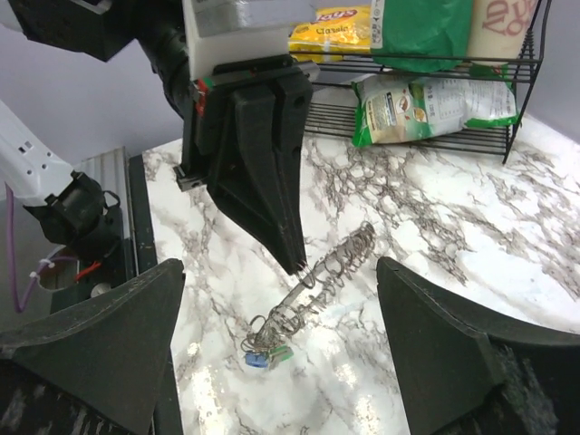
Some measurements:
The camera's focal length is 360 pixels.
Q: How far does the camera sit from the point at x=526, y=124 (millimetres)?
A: That's 637 mm.
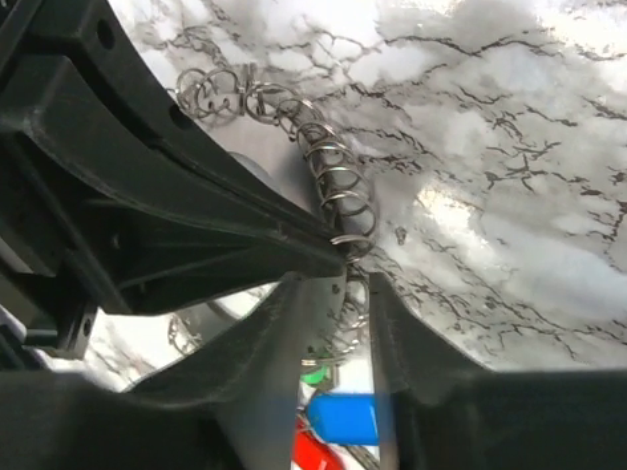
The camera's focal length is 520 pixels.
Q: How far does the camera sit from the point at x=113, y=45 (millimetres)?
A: That's 139 mm.
